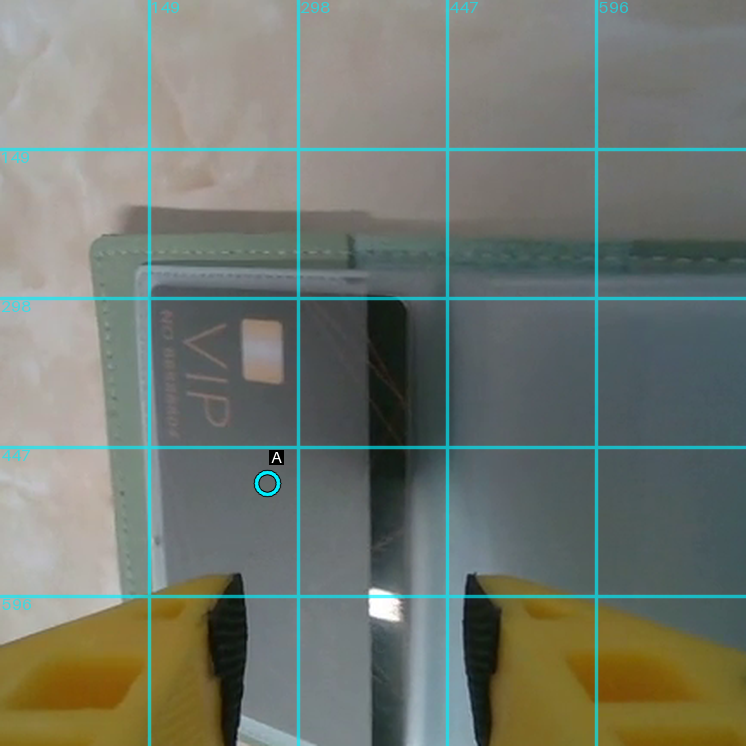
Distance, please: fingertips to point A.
3.5cm
